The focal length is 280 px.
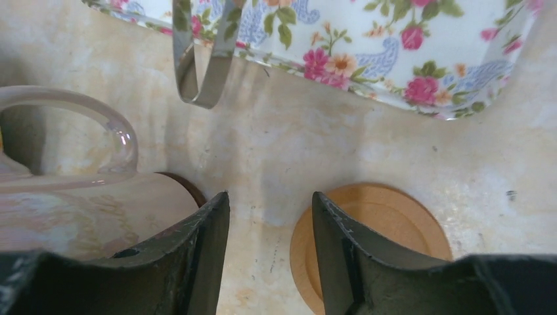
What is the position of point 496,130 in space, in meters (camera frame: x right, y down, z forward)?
(0.117, -0.015, 0.151)

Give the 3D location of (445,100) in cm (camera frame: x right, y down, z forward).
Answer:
(9.2, -3.2, 15.6)

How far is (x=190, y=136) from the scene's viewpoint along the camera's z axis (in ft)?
0.675

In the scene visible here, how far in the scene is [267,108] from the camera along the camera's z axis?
189 mm

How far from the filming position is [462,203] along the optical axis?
155mm

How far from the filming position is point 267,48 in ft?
0.610

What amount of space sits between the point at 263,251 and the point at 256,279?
0.79 inches

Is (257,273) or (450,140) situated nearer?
(450,140)

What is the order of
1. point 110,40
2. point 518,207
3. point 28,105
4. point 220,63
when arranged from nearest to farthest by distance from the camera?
point 518,207
point 220,63
point 110,40
point 28,105

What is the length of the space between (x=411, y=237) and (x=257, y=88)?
132mm

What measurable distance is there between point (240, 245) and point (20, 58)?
0.879 feet

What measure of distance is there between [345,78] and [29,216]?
0.526 ft

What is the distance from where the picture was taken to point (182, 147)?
8.16 inches

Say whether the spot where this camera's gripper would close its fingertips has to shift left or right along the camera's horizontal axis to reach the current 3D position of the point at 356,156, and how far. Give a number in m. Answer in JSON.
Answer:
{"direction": "right", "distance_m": 0.051}

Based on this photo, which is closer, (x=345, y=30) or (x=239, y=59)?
(x=345, y=30)

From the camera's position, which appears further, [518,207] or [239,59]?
[239,59]

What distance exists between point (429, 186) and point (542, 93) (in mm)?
72

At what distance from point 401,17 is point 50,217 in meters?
0.197

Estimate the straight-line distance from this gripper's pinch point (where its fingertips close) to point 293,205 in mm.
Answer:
37

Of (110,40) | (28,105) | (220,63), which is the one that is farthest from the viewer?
(28,105)

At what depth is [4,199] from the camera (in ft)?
0.334

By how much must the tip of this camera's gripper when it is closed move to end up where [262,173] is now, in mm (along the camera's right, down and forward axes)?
(-7, -11, 40)

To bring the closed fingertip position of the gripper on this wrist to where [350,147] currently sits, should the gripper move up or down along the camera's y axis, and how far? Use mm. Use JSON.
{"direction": "up", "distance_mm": 27}

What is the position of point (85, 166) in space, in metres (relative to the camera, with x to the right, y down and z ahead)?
(-0.161, 0.006, 0.235)

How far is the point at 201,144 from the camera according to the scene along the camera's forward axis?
203 mm

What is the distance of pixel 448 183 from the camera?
157 millimetres

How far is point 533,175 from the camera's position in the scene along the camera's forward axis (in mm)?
146
